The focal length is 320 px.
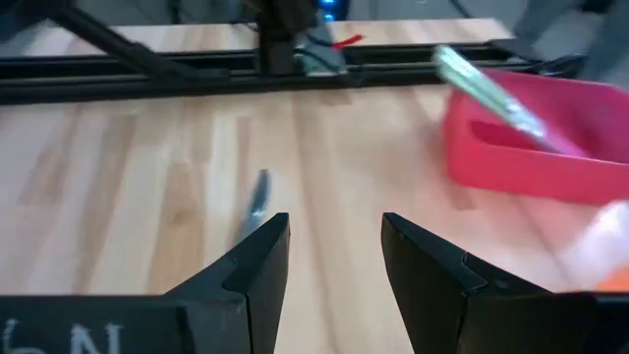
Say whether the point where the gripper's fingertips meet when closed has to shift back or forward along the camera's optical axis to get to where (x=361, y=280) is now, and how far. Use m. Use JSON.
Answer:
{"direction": "forward", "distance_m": 0.157}

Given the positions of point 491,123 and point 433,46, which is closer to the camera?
point 491,123

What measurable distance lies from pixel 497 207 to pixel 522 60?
26.7cm

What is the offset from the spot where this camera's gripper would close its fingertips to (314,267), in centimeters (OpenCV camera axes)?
(-0.8, 5.9, 16.2)

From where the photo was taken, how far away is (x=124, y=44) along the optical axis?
347 mm

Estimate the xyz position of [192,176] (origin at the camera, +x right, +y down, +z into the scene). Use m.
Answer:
(-0.121, 0.001, 0.324)

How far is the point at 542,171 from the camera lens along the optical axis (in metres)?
0.299

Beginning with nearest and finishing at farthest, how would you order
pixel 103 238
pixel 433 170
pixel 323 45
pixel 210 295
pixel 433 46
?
pixel 210 295, pixel 103 238, pixel 433 170, pixel 323 45, pixel 433 46

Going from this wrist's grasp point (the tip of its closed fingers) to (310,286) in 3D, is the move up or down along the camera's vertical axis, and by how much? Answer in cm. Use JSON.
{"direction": "down", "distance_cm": 7.2}

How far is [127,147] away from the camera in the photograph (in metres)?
0.344

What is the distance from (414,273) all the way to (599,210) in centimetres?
35.7

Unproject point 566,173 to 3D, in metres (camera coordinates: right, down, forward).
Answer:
(0.237, -0.002, 0.296)

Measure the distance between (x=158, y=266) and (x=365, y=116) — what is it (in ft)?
0.901

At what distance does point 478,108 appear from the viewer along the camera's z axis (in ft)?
1.128

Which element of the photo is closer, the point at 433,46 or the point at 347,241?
the point at 347,241

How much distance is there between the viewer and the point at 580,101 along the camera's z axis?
358 millimetres

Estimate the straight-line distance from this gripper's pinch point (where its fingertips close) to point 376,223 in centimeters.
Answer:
20.1

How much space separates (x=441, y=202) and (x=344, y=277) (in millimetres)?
129

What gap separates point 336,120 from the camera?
388 mm

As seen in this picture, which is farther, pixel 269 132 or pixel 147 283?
pixel 269 132

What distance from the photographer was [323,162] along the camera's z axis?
0.345 meters

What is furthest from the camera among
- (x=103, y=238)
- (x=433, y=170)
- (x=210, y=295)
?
(x=433, y=170)

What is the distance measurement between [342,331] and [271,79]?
0.299 metres

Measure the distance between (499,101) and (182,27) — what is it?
463 millimetres

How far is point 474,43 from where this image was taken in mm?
482

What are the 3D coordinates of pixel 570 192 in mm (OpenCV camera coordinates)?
(256, 16, 315)

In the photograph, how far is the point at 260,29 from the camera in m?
0.365
